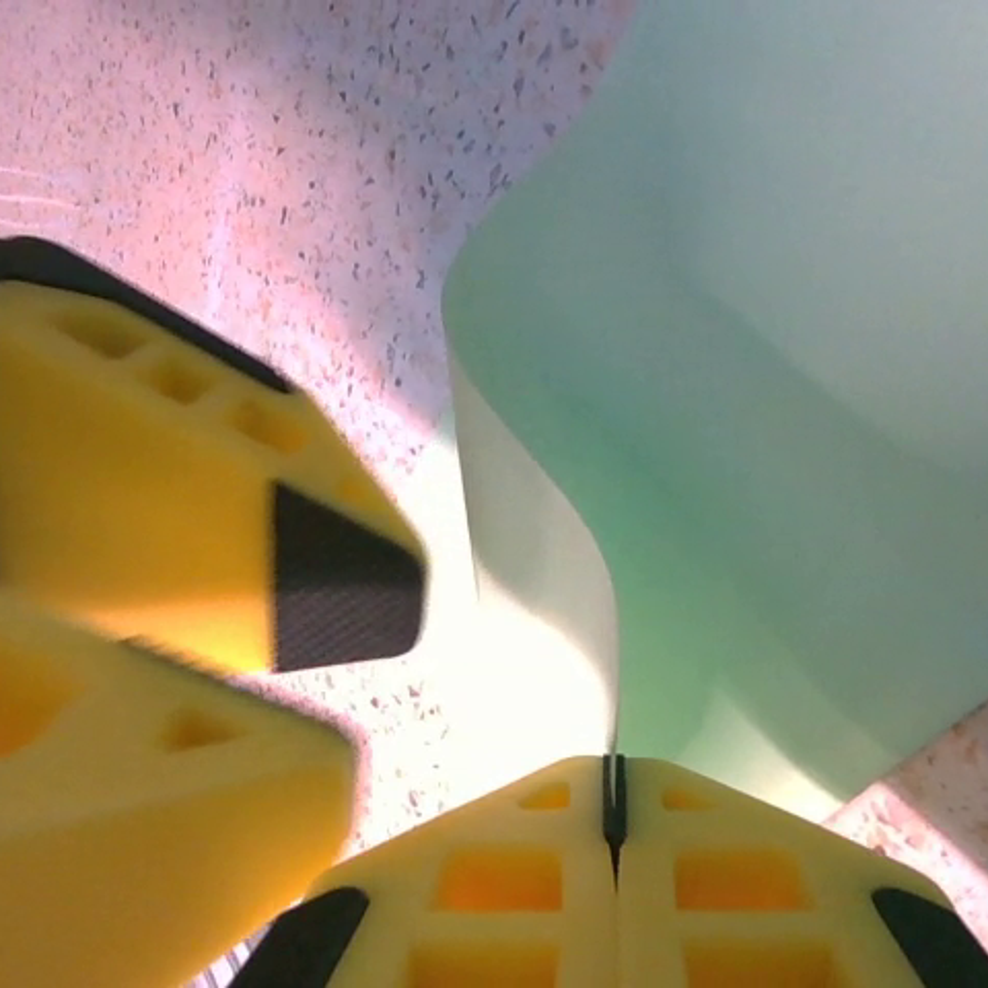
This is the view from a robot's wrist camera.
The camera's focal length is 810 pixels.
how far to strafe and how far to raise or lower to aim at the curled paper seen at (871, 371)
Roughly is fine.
About 30mm to the right and 44mm up.
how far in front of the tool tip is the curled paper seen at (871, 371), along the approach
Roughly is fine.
24mm or so.
